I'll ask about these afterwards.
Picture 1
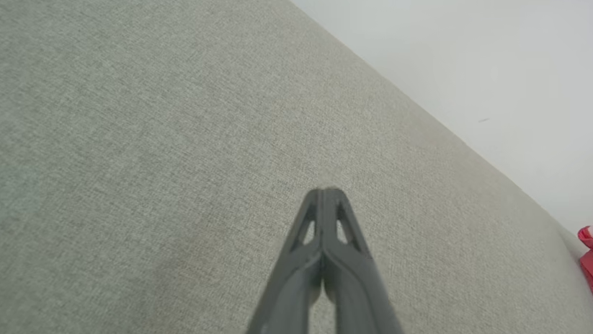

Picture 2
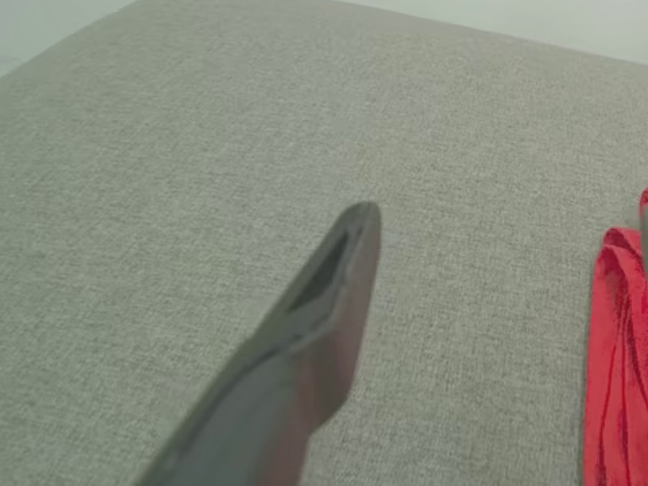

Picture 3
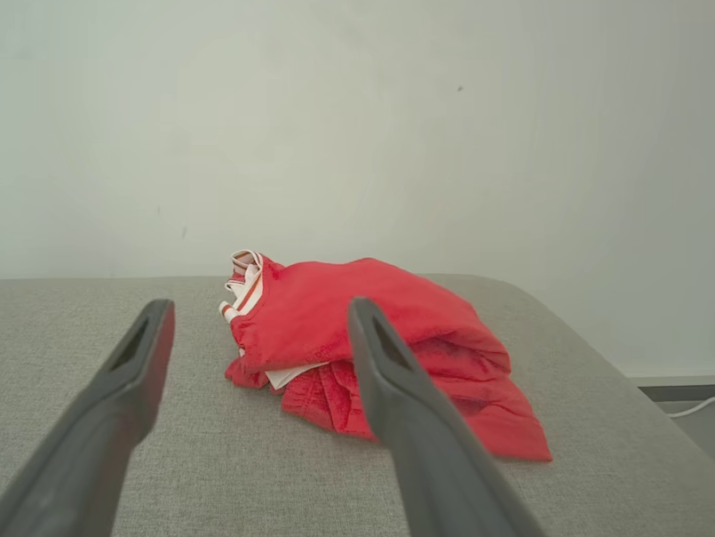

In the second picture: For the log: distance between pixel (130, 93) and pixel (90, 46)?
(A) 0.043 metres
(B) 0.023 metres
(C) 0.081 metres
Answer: (C) 0.081 metres
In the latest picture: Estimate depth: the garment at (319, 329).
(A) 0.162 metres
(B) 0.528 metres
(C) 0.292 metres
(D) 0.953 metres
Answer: (C) 0.292 metres
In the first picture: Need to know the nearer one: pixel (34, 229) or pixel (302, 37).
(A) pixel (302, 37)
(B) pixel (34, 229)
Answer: (B) pixel (34, 229)
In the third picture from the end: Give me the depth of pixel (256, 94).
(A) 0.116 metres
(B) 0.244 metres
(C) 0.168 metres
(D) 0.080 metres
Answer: (B) 0.244 metres
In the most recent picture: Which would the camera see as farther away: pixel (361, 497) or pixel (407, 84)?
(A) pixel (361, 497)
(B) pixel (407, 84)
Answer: (B) pixel (407, 84)
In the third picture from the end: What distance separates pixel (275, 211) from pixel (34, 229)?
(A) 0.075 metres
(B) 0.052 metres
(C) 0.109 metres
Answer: (C) 0.109 metres
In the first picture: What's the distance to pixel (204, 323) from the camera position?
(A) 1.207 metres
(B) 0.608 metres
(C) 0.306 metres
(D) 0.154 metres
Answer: (D) 0.154 metres
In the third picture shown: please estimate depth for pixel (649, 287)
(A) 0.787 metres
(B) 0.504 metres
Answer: (A) 0.787 metres
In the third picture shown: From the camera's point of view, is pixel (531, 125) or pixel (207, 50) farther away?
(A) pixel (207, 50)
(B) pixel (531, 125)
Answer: (B) pixel (531, 125)
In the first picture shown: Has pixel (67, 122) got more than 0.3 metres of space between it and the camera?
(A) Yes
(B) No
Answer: (B) No
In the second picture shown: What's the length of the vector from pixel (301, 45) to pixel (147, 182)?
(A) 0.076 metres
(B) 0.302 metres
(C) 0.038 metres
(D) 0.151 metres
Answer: (D) 0.151 metres
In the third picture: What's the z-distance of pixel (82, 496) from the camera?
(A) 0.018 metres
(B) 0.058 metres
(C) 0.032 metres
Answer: (B) 0.058 metres
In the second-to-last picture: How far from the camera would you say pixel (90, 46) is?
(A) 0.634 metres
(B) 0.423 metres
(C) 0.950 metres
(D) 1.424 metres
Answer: (B) 0.423 metres
